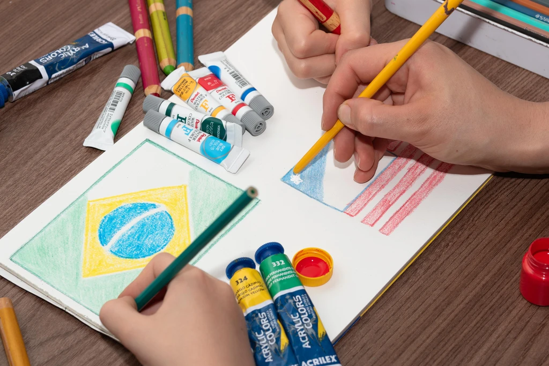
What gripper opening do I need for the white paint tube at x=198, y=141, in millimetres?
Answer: Approximately 15 millimeters.
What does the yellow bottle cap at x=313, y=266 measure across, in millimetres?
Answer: Around 26 millimeters, I'd say.
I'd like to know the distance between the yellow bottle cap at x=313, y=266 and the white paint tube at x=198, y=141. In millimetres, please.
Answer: I'd say 124 millimeters.
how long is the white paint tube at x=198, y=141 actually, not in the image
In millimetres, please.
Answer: Estimated 74 millimeters.
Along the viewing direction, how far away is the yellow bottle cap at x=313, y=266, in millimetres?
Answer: 511 millimeters, roughly.
